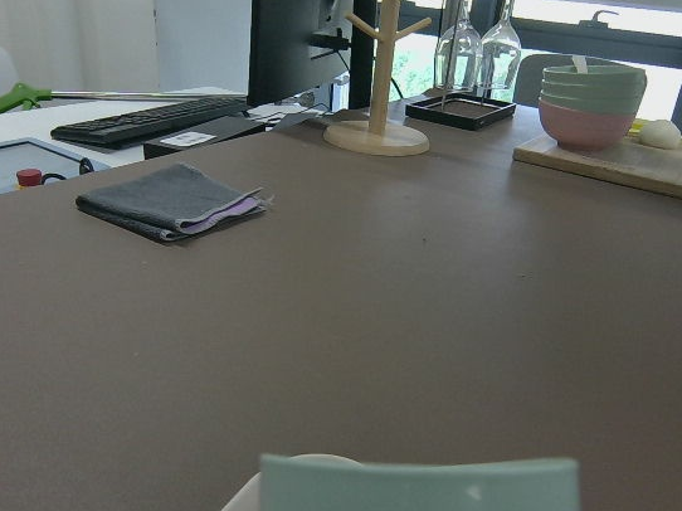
point [564, 443] z distance from camera = 29.7 centimetres
shallower of point [208, 473] and point [130, 314] = Point [208, 473]
larger camera distance point [579, 354] or point [238, 241] = Point [238, 241]
